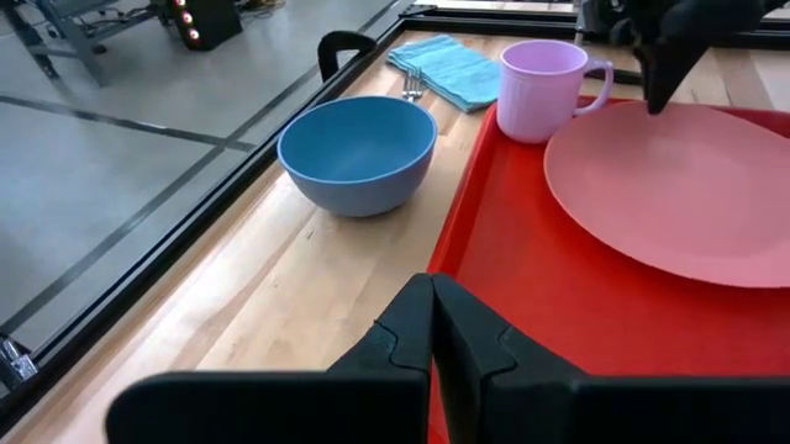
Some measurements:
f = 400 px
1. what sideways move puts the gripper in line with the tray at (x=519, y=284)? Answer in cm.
8.9 right
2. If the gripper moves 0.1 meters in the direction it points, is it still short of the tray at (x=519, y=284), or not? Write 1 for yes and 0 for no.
1
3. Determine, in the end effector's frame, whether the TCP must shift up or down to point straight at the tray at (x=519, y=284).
down
